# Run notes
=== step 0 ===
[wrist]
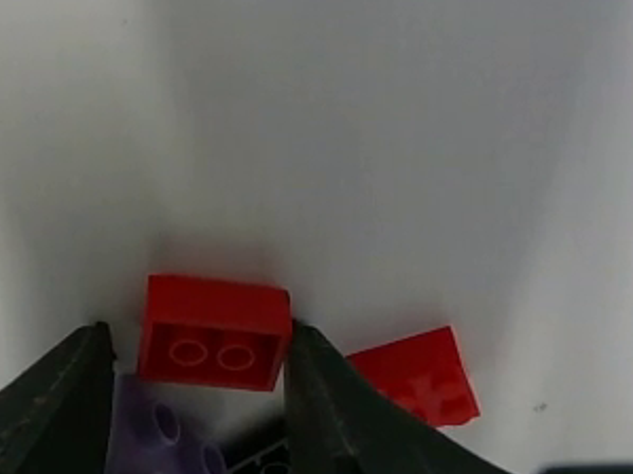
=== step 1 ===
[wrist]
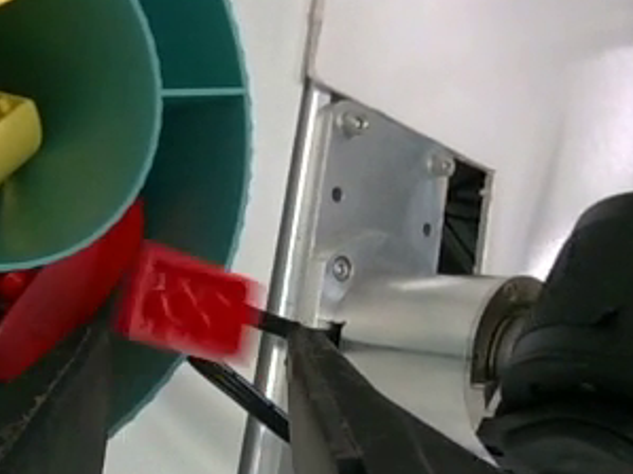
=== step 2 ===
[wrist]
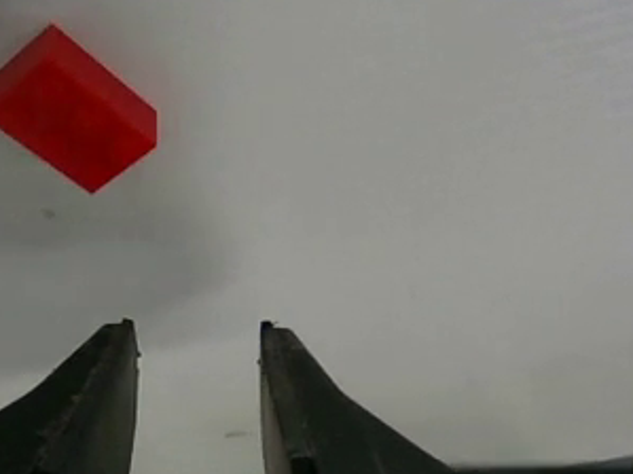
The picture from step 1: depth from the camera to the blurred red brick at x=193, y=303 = 165 mm
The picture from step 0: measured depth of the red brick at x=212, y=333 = 140 mm
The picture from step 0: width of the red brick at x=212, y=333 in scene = 24 mm
